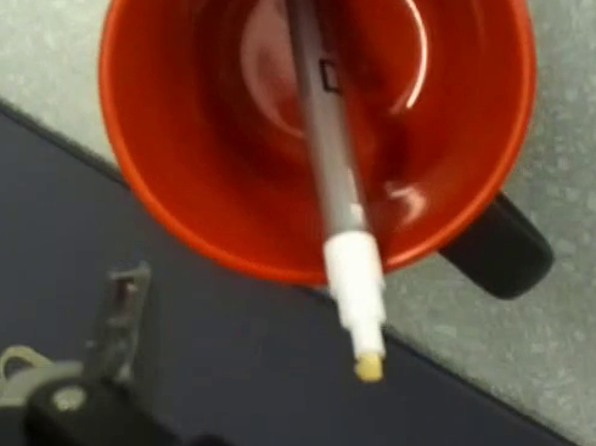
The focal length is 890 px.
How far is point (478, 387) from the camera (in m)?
0.274
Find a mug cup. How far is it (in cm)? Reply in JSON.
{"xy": [194, 108], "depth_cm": 23.5}
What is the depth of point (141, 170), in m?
0.192
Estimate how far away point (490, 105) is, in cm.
19.0
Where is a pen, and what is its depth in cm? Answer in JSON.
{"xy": [331, 144], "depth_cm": 19.6}
